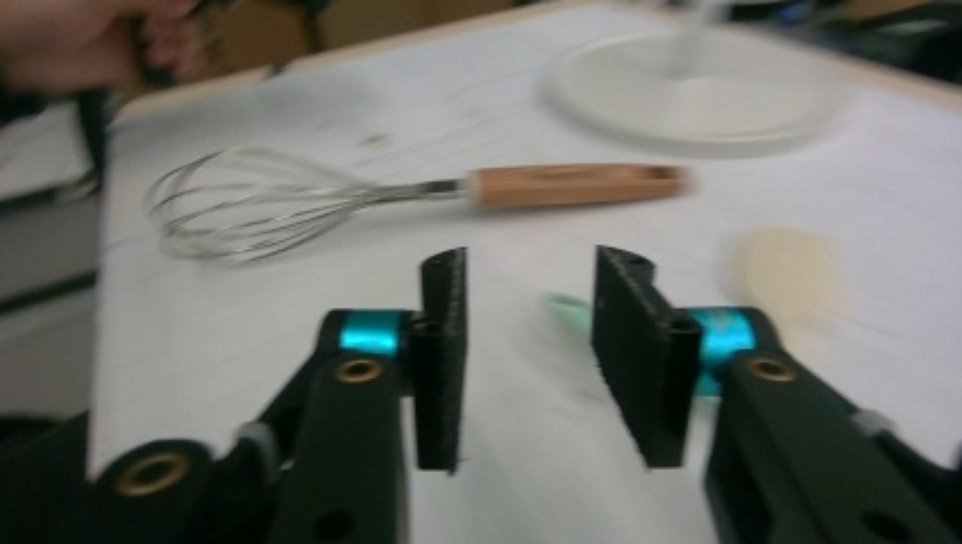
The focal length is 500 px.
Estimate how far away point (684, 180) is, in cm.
26.5
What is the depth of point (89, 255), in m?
1.262
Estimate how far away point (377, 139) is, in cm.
34.1
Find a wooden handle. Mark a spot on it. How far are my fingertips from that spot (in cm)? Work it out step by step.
Where the fingertips would meet: at (520, 299), depth ≈ 11.2 cm
Wooden handle: at (566, 184), depth ≈ 25.2 cm
Ahead = object depth - fingertip depth = 25.2 - 11.2 = 14.0 cm
Right of the fingertips ≈ 3.4 cm
Down from the fingertips ≈ -5.1 cm
Total distance = √(ahead² + right² + down²) = √(14.0² + 3.4² + (-5.1)²) = 15.3 cm
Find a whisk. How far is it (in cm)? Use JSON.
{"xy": [248, 200], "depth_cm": 29.2}
